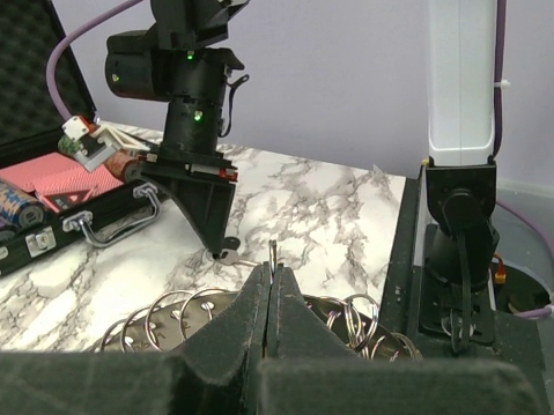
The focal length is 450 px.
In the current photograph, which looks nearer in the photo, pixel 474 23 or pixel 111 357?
pixel 111 357

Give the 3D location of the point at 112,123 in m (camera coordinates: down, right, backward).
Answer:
(-0.155, -0.303, -0.851)

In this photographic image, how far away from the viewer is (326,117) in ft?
2.531

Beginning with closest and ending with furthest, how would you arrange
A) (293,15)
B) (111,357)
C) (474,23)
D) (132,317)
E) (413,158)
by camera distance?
(111,357)
(474,23)
(132,317)
(293,15)
(413,158)

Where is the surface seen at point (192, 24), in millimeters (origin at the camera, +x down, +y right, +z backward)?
(-165, -76, -415)

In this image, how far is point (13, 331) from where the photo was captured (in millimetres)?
403

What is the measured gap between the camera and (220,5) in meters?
0.405

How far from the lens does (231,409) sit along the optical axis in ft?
0.166

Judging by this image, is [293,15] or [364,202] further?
[293,15]

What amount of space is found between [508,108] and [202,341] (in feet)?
2.310

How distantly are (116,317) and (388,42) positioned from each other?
0.544 m

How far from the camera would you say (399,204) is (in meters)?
0.645

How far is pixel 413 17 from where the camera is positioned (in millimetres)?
659

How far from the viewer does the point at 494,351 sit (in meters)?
0.404

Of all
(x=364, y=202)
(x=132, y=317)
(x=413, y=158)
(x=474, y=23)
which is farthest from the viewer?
(x=413, y=158)

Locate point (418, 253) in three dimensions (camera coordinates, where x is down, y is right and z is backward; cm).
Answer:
(5.6, 17.1, -54.0)

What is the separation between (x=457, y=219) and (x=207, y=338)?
1.218 ft

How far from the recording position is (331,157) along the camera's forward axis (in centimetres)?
80.2

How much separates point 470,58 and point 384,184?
342 mm

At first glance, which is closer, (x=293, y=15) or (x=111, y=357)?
(x=111, y=357)

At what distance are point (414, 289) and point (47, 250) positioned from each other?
1.296ft

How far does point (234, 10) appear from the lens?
43.0 centimetres
